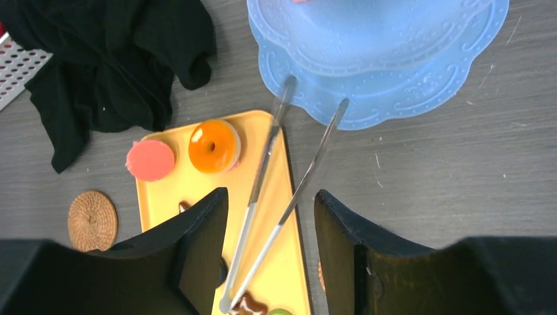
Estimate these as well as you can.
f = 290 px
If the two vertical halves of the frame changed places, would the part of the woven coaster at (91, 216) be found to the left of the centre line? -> no
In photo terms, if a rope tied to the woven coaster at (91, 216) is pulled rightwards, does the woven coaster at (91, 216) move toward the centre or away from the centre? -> toward the centre
